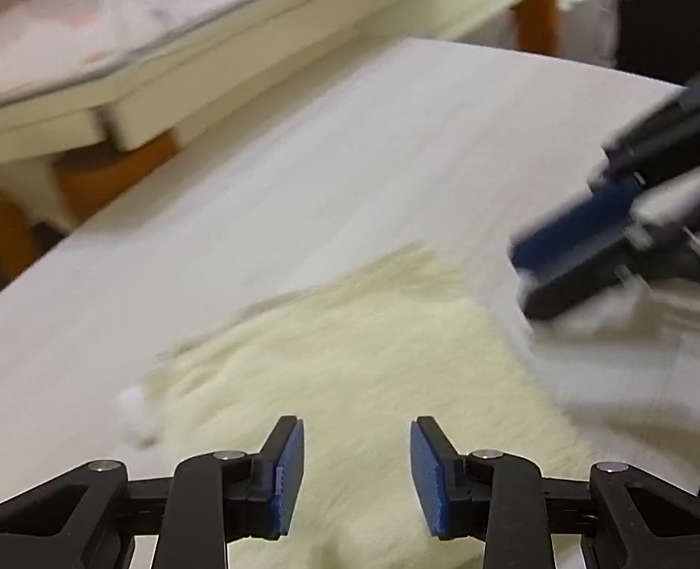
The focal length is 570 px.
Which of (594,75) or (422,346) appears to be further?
(594,75)

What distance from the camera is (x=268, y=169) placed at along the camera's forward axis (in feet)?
1.267

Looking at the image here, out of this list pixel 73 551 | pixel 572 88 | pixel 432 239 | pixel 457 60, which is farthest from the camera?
pixel 457 60

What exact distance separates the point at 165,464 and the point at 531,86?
0.377m

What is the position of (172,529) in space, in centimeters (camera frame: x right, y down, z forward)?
(-2.7, 3.7, 7.7)

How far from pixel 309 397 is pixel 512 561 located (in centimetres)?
15.2

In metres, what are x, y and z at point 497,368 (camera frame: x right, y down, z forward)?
(0.058, 0.033, 0.217)

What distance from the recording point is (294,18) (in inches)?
18.00

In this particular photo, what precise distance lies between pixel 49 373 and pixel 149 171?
0.197 m

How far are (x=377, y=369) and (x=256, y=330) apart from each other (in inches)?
2.36

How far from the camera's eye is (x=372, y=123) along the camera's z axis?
0.410 metres

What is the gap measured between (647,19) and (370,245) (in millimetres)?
1043

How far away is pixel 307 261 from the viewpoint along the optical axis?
30.7 centimetres

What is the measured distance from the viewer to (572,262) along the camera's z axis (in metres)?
0.185

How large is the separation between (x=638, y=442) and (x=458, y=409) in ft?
0.242

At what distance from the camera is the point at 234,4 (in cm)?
40.7

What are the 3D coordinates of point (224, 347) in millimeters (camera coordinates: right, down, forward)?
(-55, 28, 246)

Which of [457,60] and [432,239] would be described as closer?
[432,239]

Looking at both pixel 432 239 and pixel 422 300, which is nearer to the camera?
pixel 422 300

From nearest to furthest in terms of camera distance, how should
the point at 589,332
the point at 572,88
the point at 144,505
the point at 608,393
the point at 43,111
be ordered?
the point at 144,505 < the point at 608,393 < the point at 589,332 < the point at 43,111 < the point at 572,88

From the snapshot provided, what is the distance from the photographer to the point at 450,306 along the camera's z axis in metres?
0.244

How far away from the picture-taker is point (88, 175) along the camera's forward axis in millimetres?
394

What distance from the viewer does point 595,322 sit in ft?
0.795
